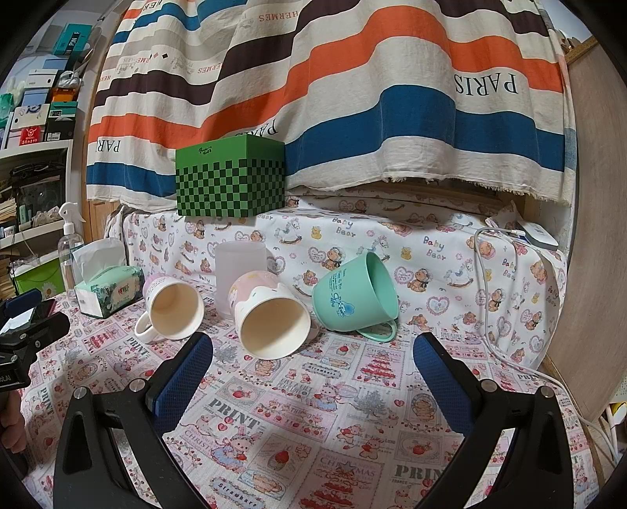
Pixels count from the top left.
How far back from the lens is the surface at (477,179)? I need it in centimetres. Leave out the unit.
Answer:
27.5
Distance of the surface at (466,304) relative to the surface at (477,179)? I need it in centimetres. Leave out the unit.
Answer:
18.2
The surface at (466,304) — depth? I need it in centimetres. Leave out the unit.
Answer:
29.6
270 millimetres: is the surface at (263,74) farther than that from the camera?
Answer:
yes
